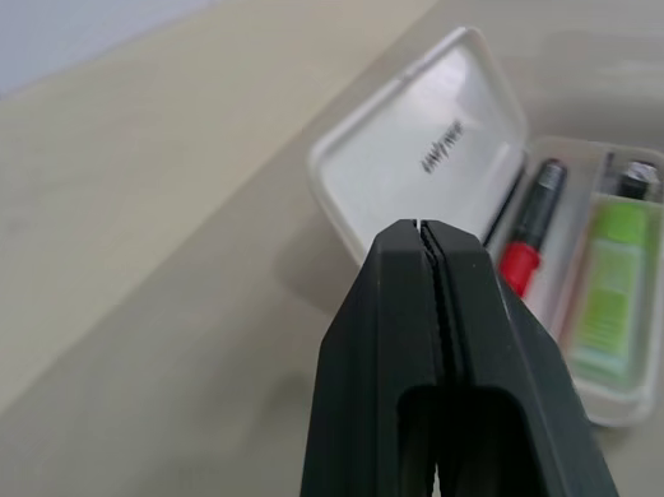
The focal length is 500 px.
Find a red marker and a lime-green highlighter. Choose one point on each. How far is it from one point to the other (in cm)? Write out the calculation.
Red marker: at (520, 260), depth ≈ 23.4 cm
Lime-green highlighter: at (608, 301), depth ≈ 21.9 cm
Difference in the image plane ≈ 3.8 cm
Depth difference = 23.4 - 21.9 = 1.5 cm
Distance = √(difference in the image plane² + depth difference²) = √(3.8² + 1.5²) = 4.1 cm
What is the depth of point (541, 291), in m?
0.229
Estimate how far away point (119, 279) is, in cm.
28.4
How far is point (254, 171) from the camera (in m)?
0.371
